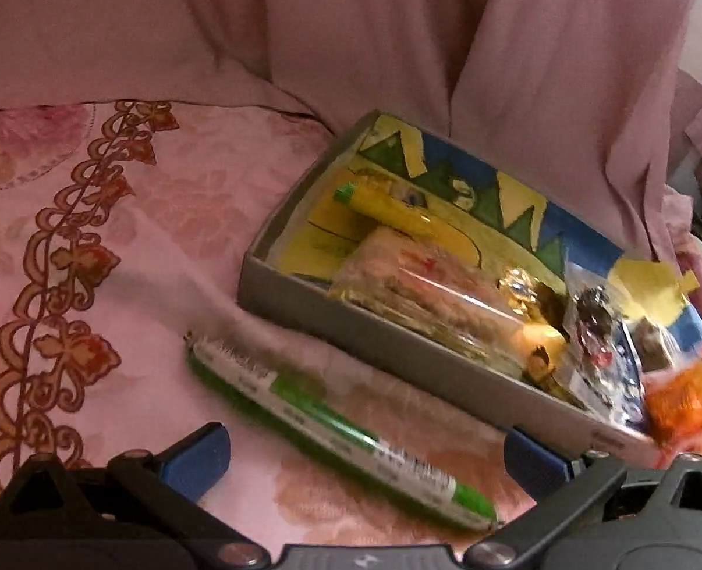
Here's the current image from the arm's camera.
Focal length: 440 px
How far off is the green stick pack at (336, 423) from whoever took this picture? Answer in a sentence. In camera coordinates, the green stick pack at (336, 423) has a depth of 0.151 metres.
From this vantage point, how far off is the spot at pixel (482, 530)? Answer in a sentence. The range from the camera to the spot at pixel (482, 530) is 0.150 metres.
Checking: how far is the box at (422, 359) from my camera right now? Answer in a sentence. In camera coordinates, the box at (422, 359) has a depth of 0.169 metres.
I'd like to know the distance between the green stick pack at (336, 423) and the box at (422, 359). Answer in a sentence. From the green stick pack at (336, 423) to the box at (422, 359) it is 0.044 metres.
How far from the camera would you say the spot at pixel (357, 310) is? Answer in a sentence. In this image, the depth of the spot at pixel (357, 310) is roughly 0.163 metres.
Is the camera closer to the spot at pixel (402, 503) than to the spot at pixel (549, 349)? Reply YES or NO. YES
Which one is closer to the lens, the spot at pixel (700, 371) or the spot at pixel (573, 57), in this image? Answer in a sentence. Looking at the spot at pixel (700, 371) and the spot at pixel (573, 57), the camera sits closer to the spot at pixel (700, 371).
In this picture, how far from the camera is the spot at pixel (98, 360)? Answer in a sentence. In camera coordinates, the spot at pixel (98, 360) has a depth of 0.140 metres.
